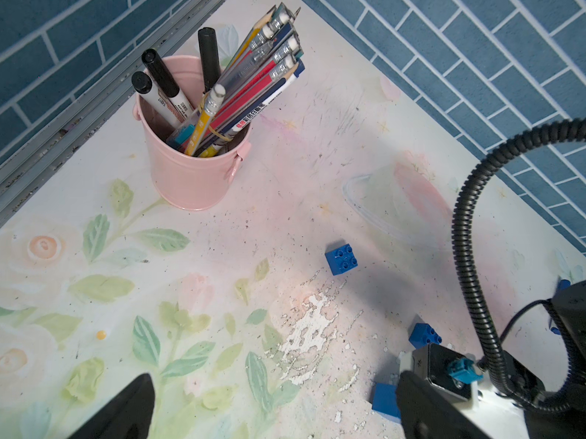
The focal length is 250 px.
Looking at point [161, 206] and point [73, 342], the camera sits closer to point [73, 342].
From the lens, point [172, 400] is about 23.1 cm away.
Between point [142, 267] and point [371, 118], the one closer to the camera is point [142, 267].
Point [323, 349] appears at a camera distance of 31.1 cm.
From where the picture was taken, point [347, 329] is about 33.2 cm away.
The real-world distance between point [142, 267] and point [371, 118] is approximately 43.0 cm.
